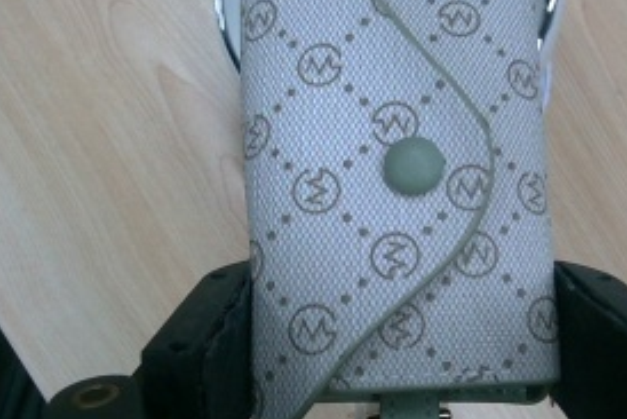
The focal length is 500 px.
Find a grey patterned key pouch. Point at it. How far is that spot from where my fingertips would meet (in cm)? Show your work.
Where the fingertips would meet: pixel (402, 292), depth ≈ 11.2 cm
Grey patterned key pouch: pixel (394, 76), depth ≈ 8.5 cm
Ahead = object depth - fingertip depth = 8.5 - 11.2 = -2.7 cm
Right of the fingertips ≈ -0.3 cm
Down from the fingertips ≈ -3.8 cm
Total distance = sqrt(ahead^2 + right^2 + down^2) = sqrt((-2.7)^2 + (-0.3)^2 + (-3.8)^2) = 4.7 cm
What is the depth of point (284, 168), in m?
0.084
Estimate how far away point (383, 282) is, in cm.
8.2
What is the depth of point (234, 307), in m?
0.080
